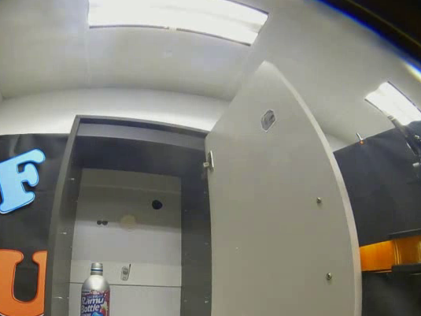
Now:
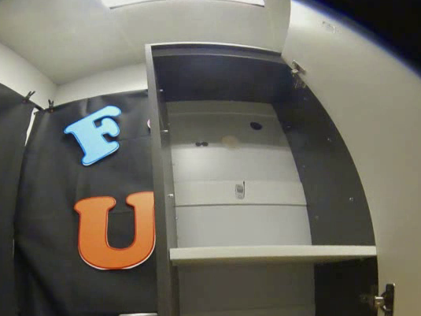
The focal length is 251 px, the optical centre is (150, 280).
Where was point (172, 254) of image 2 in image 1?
out of view
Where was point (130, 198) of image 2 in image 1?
[36, 256]
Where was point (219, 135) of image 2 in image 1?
[120, 213]
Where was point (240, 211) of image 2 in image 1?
[122, 291]
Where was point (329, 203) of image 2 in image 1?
[196, 292]
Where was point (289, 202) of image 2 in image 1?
[166, 284]
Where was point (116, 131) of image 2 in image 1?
[35, 180]
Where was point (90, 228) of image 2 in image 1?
out of view
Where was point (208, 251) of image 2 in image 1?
out of view
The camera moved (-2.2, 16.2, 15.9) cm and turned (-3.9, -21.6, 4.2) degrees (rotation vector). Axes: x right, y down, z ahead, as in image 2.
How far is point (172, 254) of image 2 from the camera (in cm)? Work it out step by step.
Match in image 1: out of view, so can't triangulate
Depth by eye ≈ 31.2 cm
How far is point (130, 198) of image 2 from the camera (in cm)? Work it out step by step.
Match in image 1: (36, 256)
Lens distortion: too large to triangulate
Depth by eye ≈ 80.7 cm
